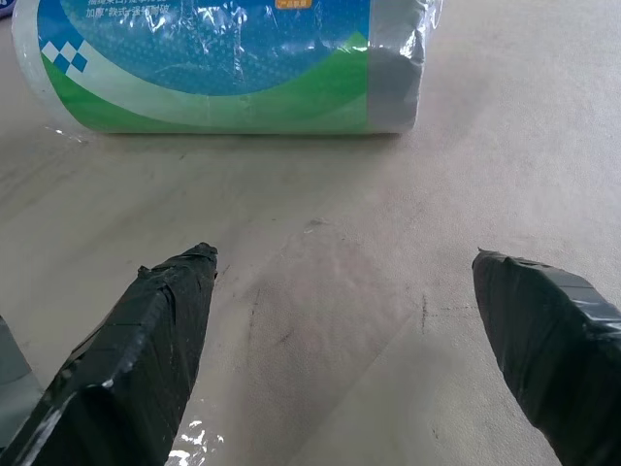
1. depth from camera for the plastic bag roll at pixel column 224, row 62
around 14.2 cm
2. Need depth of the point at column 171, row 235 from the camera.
around 14.6 cm
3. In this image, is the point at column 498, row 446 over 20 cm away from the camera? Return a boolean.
false
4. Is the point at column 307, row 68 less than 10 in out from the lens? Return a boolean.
true
